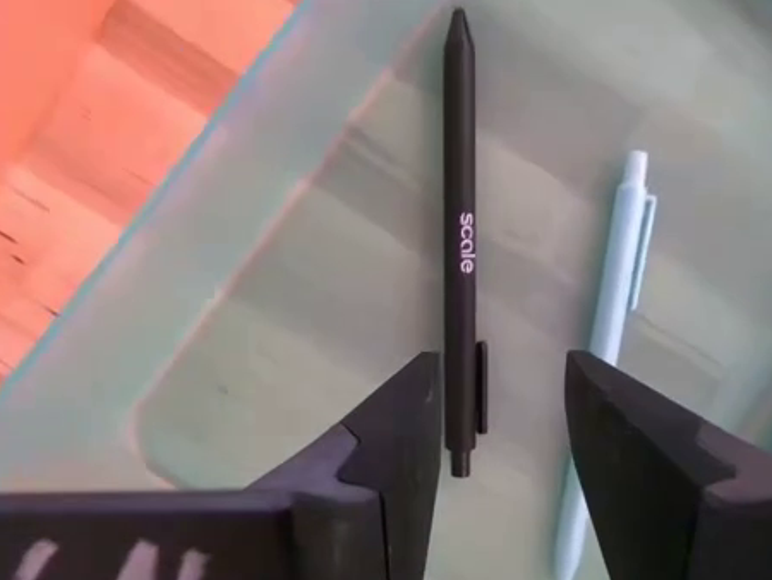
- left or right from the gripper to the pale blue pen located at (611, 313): Right.
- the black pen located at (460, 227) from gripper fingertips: 7cm.
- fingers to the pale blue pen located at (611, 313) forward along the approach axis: 7cm.
